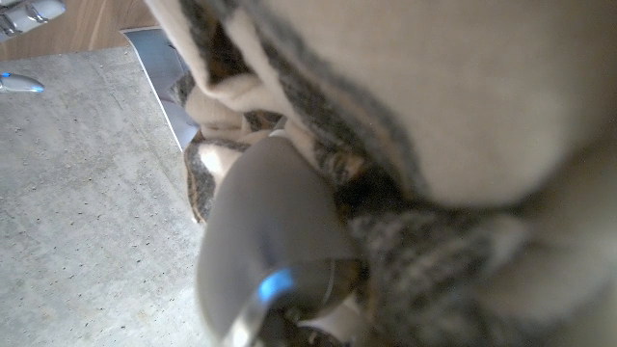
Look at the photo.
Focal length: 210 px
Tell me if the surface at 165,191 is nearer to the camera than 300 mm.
No.

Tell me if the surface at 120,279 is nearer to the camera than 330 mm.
No.

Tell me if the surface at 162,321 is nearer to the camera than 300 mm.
No.

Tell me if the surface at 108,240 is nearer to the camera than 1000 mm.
Yes.

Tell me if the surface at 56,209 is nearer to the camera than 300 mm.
No.

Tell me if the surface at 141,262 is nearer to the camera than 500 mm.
No.

